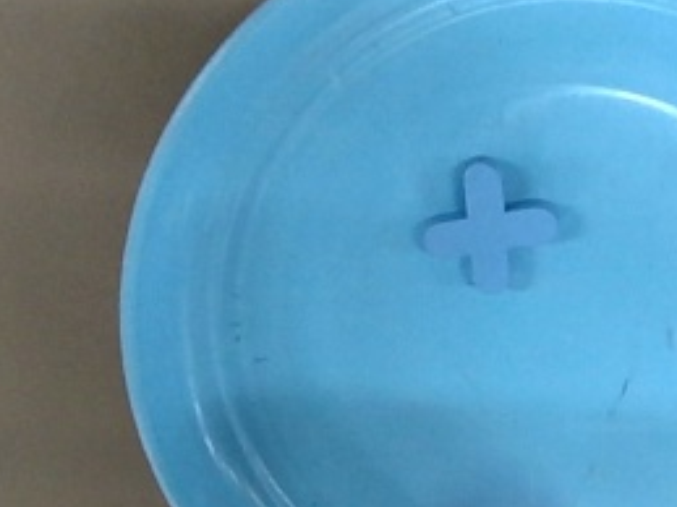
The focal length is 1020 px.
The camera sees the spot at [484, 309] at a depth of 9.2 in.
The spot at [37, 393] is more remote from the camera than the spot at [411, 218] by 1.4 in.
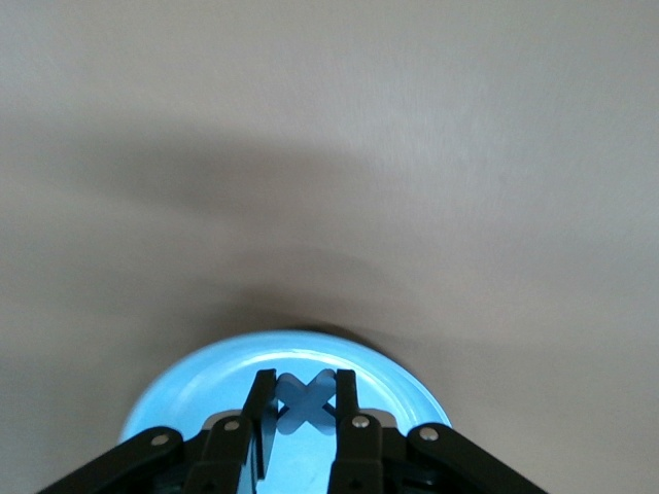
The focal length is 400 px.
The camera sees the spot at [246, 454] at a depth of 4.1 in.
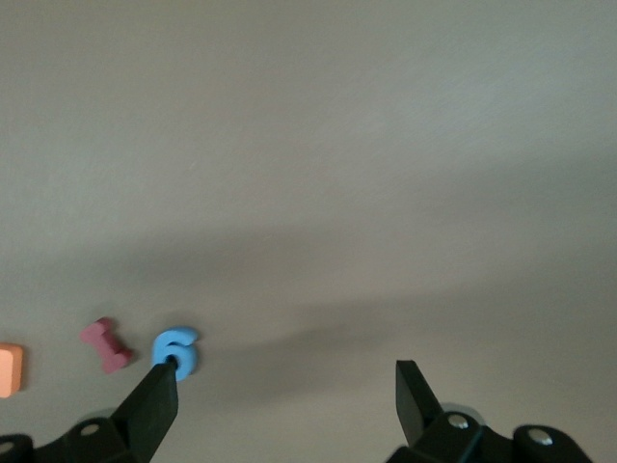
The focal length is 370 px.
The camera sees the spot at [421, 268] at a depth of 8.8 in.
